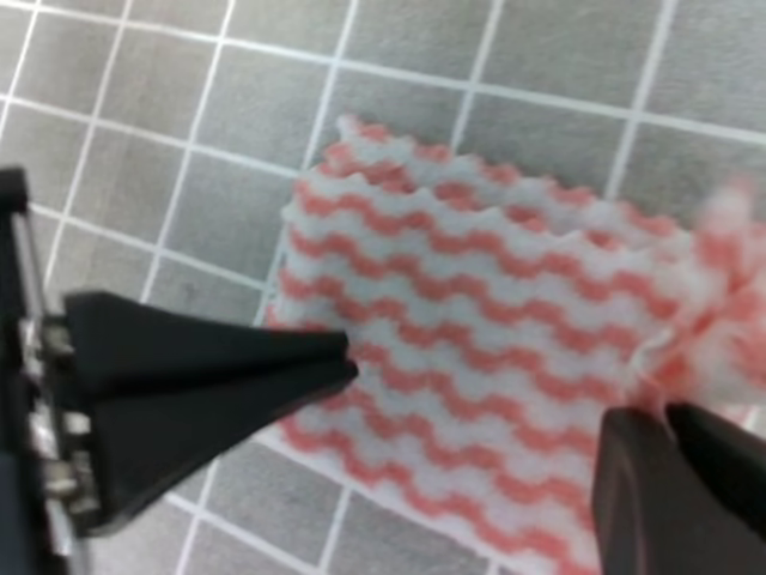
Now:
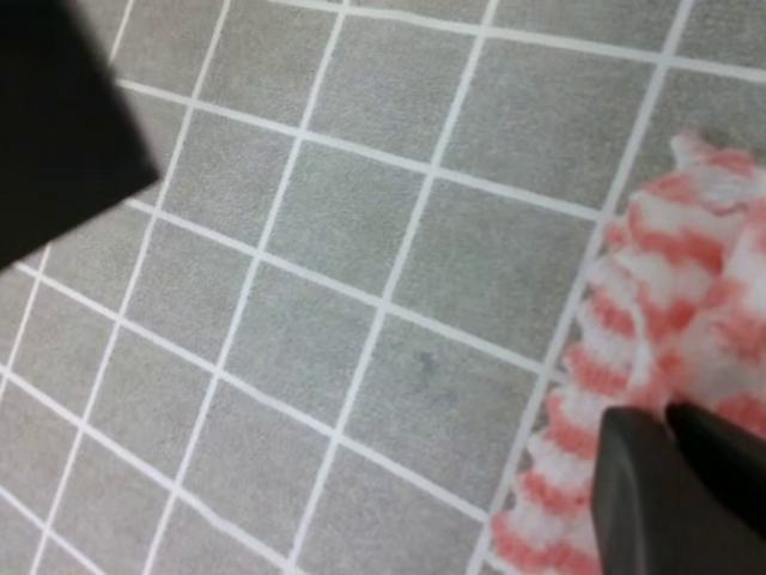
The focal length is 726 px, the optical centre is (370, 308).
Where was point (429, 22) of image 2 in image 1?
[184, 33]
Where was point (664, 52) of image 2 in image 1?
[336, 56]
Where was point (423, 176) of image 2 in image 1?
[183, 150]
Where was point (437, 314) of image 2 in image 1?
[196, 254]
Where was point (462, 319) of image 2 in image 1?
[213, 256]
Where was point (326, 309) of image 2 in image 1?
[117, 257]
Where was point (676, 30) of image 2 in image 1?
[343, 40]
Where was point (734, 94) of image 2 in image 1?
[377, 85]
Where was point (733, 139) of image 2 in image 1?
[376, 116]
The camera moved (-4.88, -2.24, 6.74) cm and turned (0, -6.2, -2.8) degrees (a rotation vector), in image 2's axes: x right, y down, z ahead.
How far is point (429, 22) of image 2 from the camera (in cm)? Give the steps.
Same point in image 1: (184, 33)
Lens distortion: small
Corrected for the turn = (184, 33) rotated by (0, 6.2, 2.8) degrees = (279, 32)
Shift in x = 279 − 429 = -150 px
Pixels from centre = 279 − 370 = -91 px
Depth = (focal length × move right − pixels from centre × move ahead) ÷ shift = (726 × (-4.88) − (-91) × 6.74) ÷ (-150) = (-3542.88 − (-613.34)) ÷ (-150) = -2929.54 ÷ (-150) = 19.5 cm
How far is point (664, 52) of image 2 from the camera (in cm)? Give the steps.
Same point in image 1: (336, 56)
Lens distortion: small
Corrected for the turn = (336, 56) rotated by (0, 6.2, 2.8) degrees = (427, 56)
Shift in x = 427 − 664 = -237 px
Pixels from centre = 427 − 370 = 57 px
Depth = (focal length × move right − pixels from centre × move ahead) ÷ shift = (726 × (-4.88) − 57 × 6.74) ÷ (-237) = (-3542.88 − 384.18) ÷ (-237) = -3927.06 ÷ (-237) = 16.6 cm
